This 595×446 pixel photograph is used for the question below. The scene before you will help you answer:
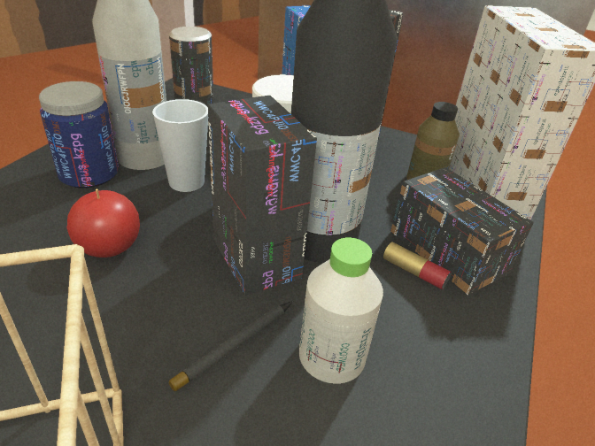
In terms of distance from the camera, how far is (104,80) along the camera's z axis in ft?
1.940

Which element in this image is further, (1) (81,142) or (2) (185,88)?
(2) (185,88)

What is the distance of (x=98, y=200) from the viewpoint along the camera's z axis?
0.480 m

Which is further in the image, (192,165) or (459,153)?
(459,153)

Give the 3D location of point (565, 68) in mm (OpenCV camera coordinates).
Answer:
(266, -154, 491)

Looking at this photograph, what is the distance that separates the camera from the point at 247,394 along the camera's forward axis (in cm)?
39.7

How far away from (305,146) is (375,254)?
0.192 metres

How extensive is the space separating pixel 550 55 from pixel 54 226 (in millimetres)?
558

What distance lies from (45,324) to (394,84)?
0.930 metres

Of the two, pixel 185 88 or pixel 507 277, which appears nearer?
pixel 507 277

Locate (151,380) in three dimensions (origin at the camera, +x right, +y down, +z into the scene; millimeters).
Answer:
(-122, 132, 400)

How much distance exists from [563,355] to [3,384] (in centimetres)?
146.8

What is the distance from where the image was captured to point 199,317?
1.500ft

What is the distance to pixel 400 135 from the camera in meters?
0.785

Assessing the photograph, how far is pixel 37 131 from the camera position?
2.236 metres

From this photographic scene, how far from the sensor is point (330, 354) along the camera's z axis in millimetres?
389

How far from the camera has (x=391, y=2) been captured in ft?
3.399

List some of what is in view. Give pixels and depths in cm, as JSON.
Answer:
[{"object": "box", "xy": [521, 103], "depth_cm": 51.8}, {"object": "jar", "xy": [79, 134], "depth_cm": 55.9}, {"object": "bottle", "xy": [435, 141], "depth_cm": 62.0}, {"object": "cup", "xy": [182, 142], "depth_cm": 56.7}]
